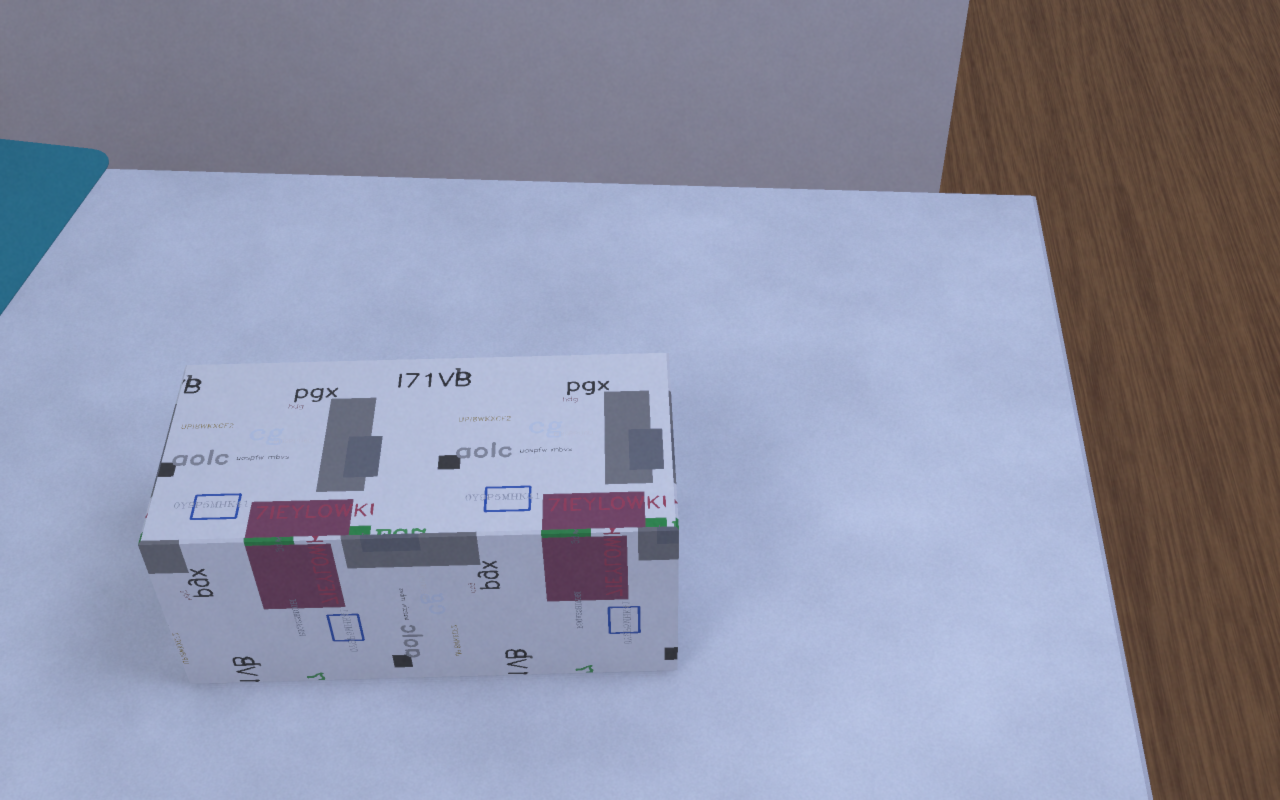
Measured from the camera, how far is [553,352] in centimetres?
55.3

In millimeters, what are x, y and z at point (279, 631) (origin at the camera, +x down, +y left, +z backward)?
(66, 102, -436)

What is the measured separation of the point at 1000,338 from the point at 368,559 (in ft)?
0.84

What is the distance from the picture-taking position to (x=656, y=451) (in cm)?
42.8

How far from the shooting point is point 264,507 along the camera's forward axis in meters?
0.41

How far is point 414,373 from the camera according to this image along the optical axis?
0.45 meters

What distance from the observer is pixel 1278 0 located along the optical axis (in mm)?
2268

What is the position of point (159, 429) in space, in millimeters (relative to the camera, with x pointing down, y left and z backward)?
(10, 165, -528)

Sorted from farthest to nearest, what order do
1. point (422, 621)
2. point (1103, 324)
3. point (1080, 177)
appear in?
point (1080, 177)
point (1103, 324)
point (422, 621)

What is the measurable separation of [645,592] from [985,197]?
268 millimetres

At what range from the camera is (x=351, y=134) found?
0.97 meters

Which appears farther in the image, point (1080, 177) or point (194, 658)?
point (1080, 177)

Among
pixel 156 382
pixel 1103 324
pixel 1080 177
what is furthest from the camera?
pixel 1080 177

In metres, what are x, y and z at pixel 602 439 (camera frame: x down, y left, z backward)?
(0.011, 0.011, -0.432)

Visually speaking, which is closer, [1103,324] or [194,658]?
[194,658]

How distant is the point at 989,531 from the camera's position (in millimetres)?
491

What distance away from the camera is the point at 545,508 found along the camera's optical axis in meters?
0.41

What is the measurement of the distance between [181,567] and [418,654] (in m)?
0.07

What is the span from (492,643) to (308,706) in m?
0.06

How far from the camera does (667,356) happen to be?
1.496 ft

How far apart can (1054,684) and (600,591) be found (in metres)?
0.14

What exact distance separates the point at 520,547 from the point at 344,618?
5.9 cm

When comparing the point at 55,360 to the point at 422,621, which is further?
the point at 55,360
